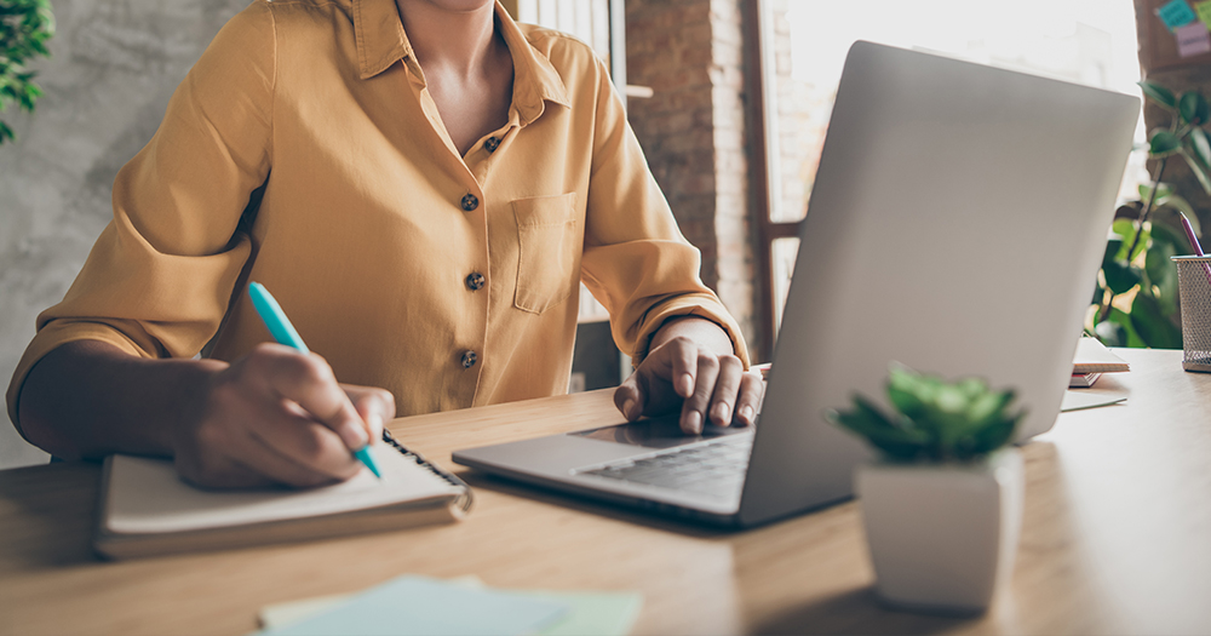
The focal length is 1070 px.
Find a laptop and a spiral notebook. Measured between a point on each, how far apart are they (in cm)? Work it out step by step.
Laptop: pixel (890, 285), depth ≈ 51.7 cm
Spiral notebook: pixel (268, 511), depth ≈ 55.4 cm
Difference across the image ≈ 33.4 cm
Depth difference = 55.4 - 51.7 = 3.7 cm
Straight-line distance = sqrt(difference across the image^2 + depth difference^2) = sqrt(33.4^2 + 3.7^2) = 33.6 cm
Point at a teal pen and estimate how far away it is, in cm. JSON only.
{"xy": [292, 341], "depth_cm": 61.1}
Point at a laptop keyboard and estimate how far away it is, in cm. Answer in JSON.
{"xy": [687, 468], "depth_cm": 63.5}
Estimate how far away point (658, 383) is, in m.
0.86
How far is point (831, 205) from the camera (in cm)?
48.8
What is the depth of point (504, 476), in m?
0.66
